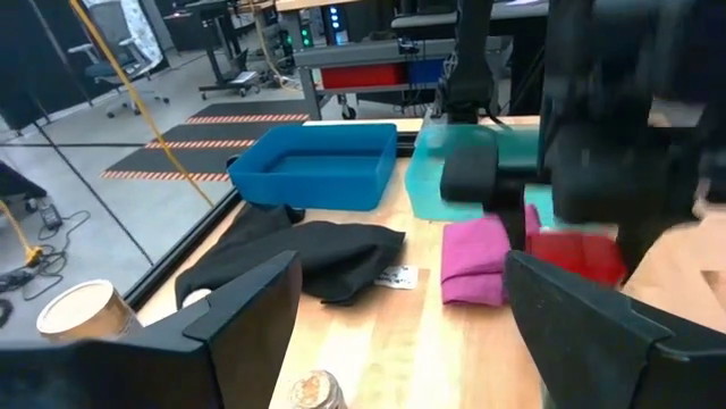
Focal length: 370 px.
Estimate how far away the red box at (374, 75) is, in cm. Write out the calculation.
Real size ~ 55.4 cm
Edge pixels: (323, 79), (406, 73)
Size in pixels = sqrt((406 - 323)**2 + (79 - 73)**2) = 83 px
Depth = focal length * real size / size in pixels = 370 * 55.4 / 83 = 247.0 cm
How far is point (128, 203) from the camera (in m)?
2.538
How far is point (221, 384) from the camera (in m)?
0.062
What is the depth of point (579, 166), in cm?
18.8
